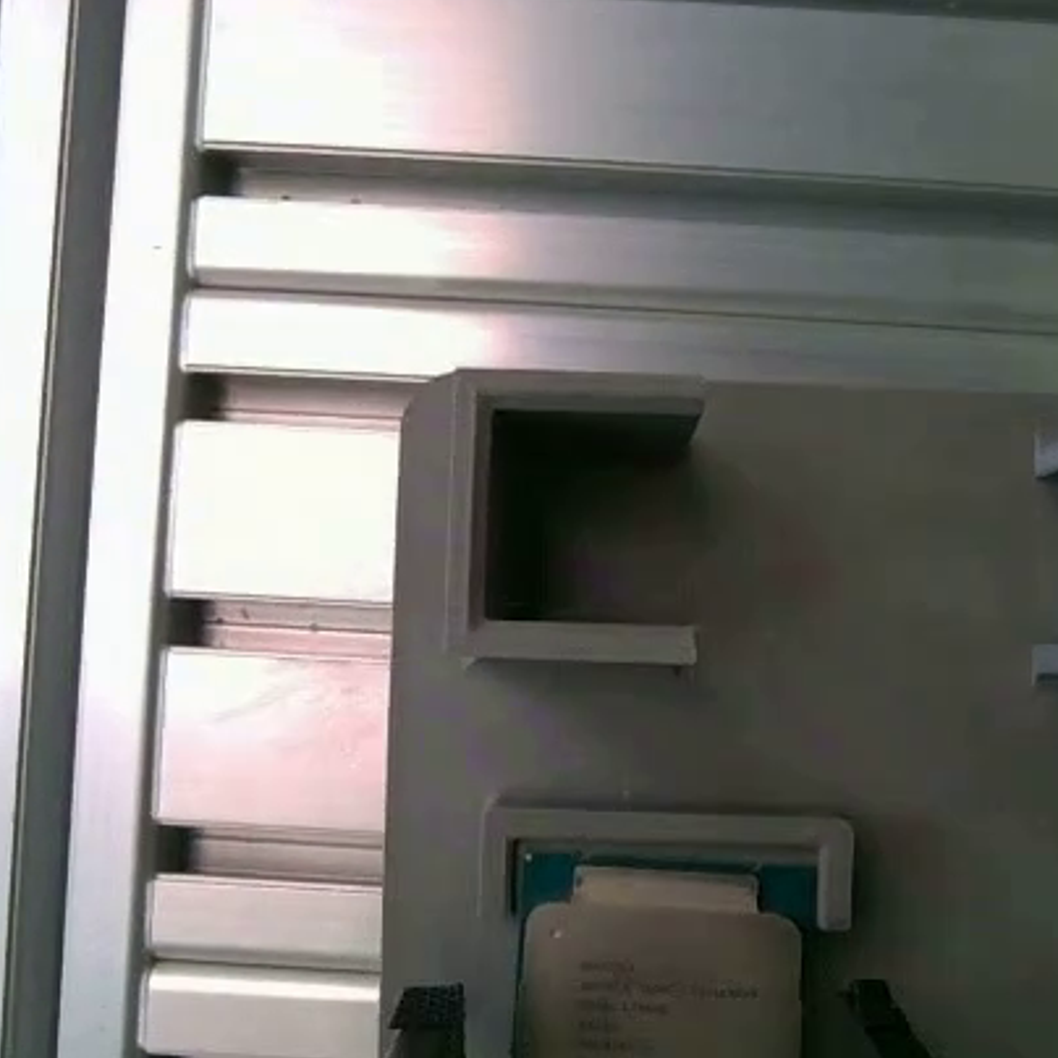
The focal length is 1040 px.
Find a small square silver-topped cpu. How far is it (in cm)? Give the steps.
Location: (658, 1014)
Edges: (520, 1032), (797, 1046)
Size in pixels = √((797 − 520)² + (1046 − 1032)²) = 277 px
Real size ≈ 4.2 cm
Distance from the camera = focal length × real size ÷ size in pixels = 1040 × 4.2 ÷ 277 = 15.8 cm
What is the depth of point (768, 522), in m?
0.176
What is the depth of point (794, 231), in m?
0.184
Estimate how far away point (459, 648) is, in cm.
13.6
